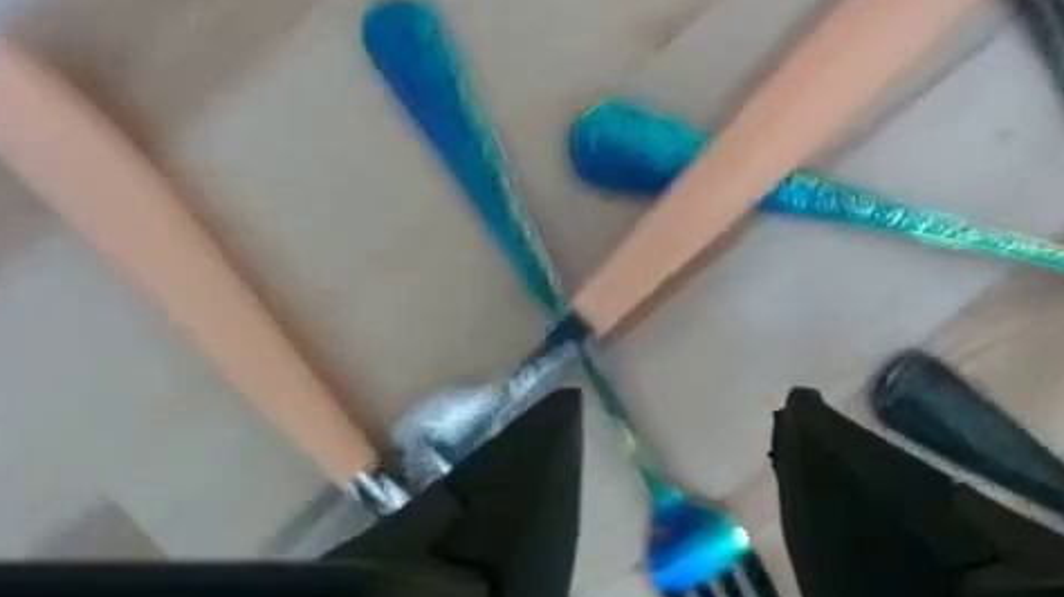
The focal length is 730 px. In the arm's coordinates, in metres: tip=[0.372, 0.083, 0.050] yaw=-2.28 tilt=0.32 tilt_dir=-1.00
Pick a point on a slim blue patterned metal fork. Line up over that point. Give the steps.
Slim blue patterned metal fork: at (705, 566)
Where the gripper would land: (625, 365)
Error right in the picture ≈ 0.020 m
Error up in the picture ≈ -0.049 m
Picture right, in the arm's axes = (cos(yaw), sin(yaw)) = (cos(-2.28), sin(-2.28)) = (-0.651, -0.759)
Picture up, in the arm's axes = (-sin(yaw), cos(yaw)) = (0.759, -0.651)
Move = error right × picture right + error up × picture up = 0.020 × (-0.651, -0.759) + (-0.049) × (0.759, -0.651) = (-0.050, 0.017) m
Goal = tip + move = (0.372, 0.083) + (-0.050, 0.017) = (0.322, 0.100) m
Length of the move = √((-0.050)² + 0.017²) = 0.053 m
Lined up to begin with (within 0.02 m)? 0.053 ≥ 0.02, so no
